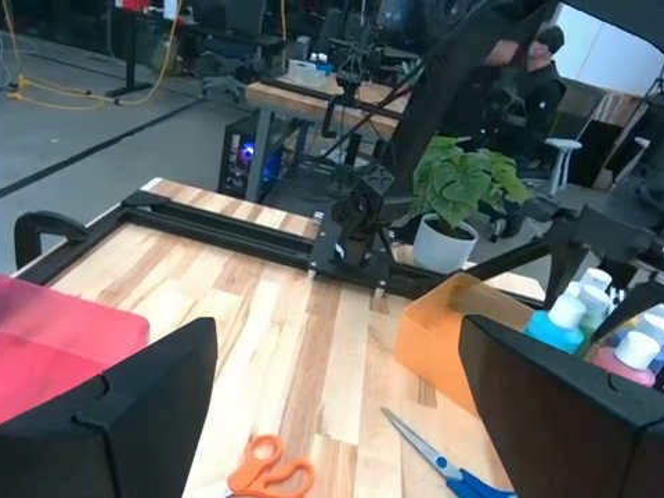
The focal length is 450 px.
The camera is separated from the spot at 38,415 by 5.7 centimetres.
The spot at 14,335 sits 44.8 centimetres from the camera.
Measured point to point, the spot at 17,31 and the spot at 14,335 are 574.0 centimetres apart.
